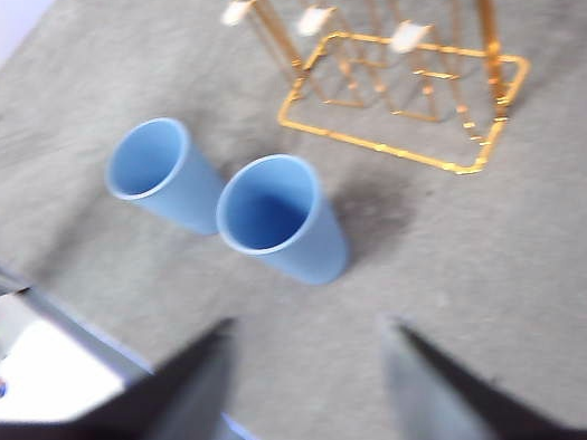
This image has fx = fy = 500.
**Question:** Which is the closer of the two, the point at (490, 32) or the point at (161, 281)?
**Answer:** The point at (490, 32).

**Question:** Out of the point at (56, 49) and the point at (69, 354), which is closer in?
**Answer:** The point at (69, 354).

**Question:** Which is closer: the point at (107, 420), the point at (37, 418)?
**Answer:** The point at (107, 420).

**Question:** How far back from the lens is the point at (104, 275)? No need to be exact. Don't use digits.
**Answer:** Fifty-six centimetres.

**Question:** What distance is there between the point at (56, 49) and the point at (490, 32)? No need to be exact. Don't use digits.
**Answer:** Sixty-nine centimetres.

